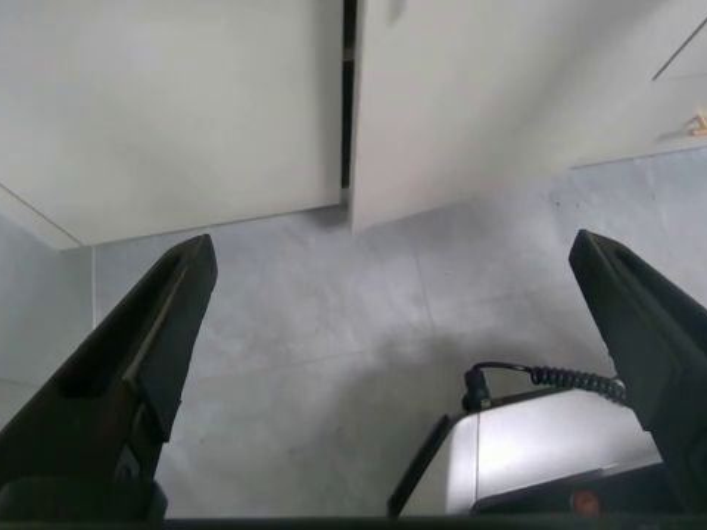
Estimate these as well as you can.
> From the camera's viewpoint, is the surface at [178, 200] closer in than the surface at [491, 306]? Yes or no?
yes
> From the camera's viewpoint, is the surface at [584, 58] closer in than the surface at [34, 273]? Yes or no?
yes
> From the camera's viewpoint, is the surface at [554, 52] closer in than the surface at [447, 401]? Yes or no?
yes
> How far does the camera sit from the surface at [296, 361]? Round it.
79 cm
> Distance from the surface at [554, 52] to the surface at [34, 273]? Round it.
71 cm
